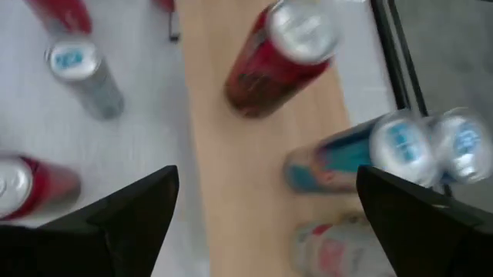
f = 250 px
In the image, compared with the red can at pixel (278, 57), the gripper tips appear lower.
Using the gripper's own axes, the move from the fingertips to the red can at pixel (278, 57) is 0.5 inches to the right, 1.9 inches up and 3.6 inches forward.
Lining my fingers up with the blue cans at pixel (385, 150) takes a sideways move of 3.0 inches to the right.
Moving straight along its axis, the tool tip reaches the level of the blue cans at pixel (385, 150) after 1.9 inches.
